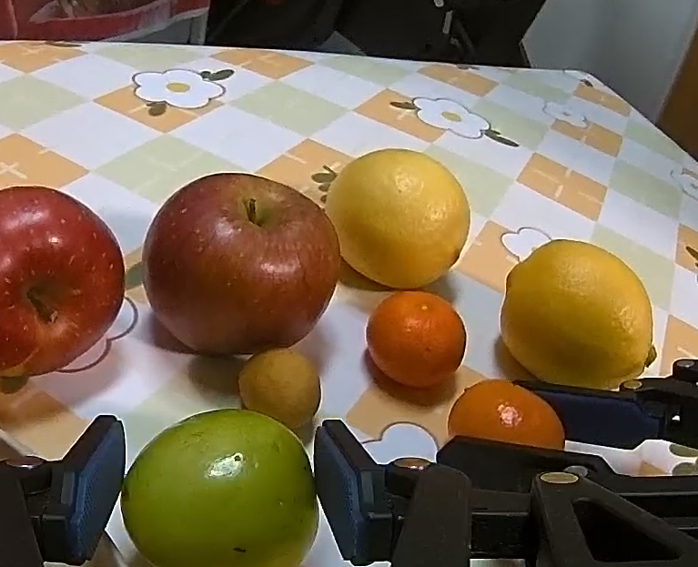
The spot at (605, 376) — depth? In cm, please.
Approx. 24.6 cm
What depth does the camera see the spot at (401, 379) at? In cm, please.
Approx. 24.3 cm
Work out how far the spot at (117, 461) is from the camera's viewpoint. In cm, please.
Approx. 13.8 cm
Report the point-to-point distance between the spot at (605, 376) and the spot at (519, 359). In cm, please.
Approx. 3.7 cm
